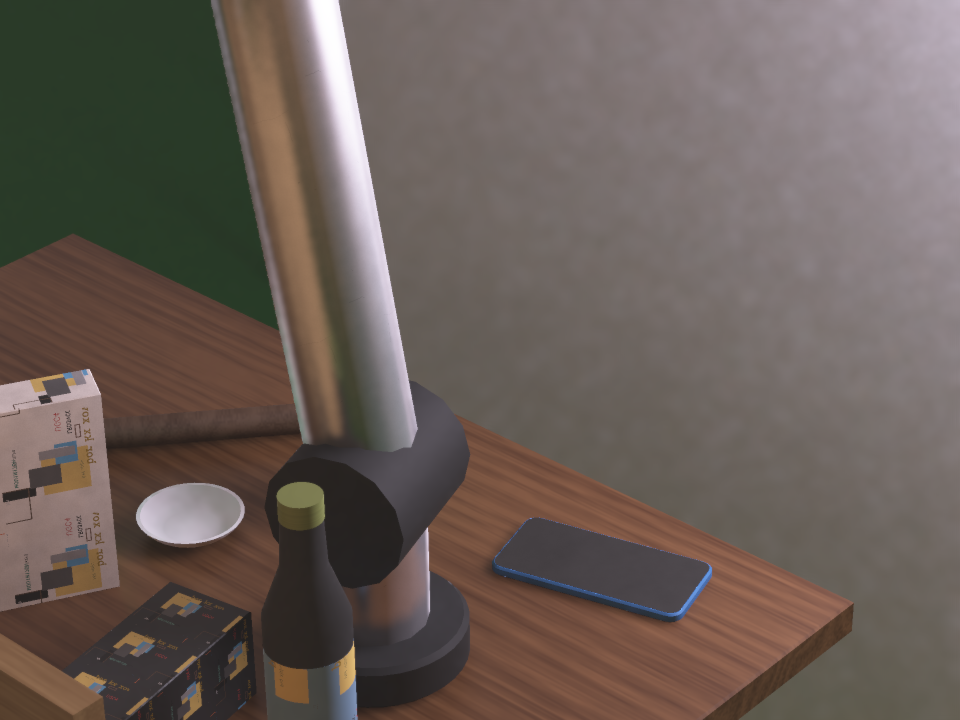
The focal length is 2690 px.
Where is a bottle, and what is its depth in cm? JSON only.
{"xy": [307, 619], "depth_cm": 173.0}
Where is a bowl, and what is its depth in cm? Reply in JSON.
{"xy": [190, 514], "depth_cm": 209.5}
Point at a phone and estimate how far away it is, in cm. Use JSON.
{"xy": [603, 569], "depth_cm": 201.9}
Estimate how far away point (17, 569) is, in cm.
198.1
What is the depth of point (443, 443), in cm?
186.4
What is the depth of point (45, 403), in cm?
192.1
